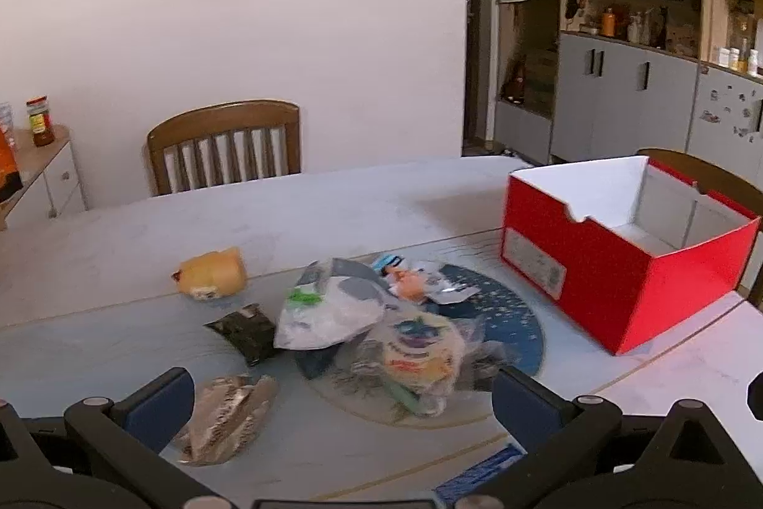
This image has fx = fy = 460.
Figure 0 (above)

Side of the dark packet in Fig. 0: left.
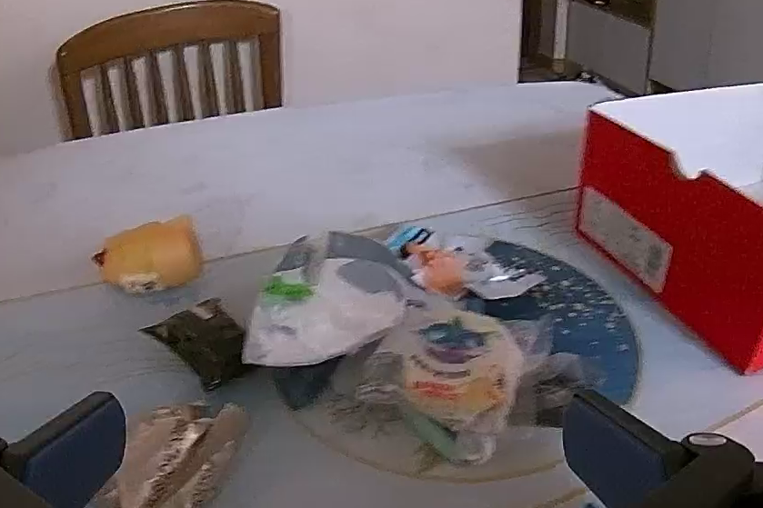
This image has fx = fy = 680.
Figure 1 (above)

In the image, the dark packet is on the left.
